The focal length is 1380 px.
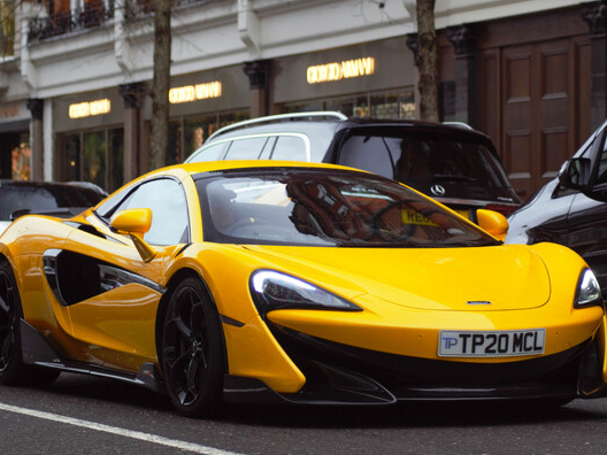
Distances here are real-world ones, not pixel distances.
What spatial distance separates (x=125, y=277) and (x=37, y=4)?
97.5 ft

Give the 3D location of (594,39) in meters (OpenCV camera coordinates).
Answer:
(4.23, -2.73, 19.99)

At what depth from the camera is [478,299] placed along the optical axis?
5.93 m

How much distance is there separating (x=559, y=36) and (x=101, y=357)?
14.8m

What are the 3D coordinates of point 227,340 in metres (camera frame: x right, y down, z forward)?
(-0.33, 0.49, 6.02)

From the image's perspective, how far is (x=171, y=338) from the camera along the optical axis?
6.51 m

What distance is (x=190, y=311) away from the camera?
6.39m

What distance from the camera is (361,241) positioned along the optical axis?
6.62m

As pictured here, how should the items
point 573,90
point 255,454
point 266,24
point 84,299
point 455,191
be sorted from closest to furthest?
point 255,454, point 84,299, point 455,191, point 573,90, point 266,24

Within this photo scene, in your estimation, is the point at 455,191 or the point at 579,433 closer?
the point at 579,433

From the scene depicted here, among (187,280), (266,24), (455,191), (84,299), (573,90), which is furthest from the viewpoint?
(266,24)

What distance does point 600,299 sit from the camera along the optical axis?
6.28 m

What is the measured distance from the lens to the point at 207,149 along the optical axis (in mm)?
13004

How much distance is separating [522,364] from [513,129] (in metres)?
16.3

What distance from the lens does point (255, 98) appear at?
2787 centimetres

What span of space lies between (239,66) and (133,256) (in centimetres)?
2178

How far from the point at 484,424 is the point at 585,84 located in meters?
15.0

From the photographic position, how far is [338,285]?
5895 mm

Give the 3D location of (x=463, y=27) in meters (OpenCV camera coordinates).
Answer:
(2.62, -3.28, 22.48)

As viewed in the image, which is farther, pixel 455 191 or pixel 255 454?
pixel 455 191

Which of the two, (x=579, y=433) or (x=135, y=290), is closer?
(x=579, y=433)

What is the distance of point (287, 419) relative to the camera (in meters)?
6.25

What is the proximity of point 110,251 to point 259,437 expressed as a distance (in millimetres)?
1957
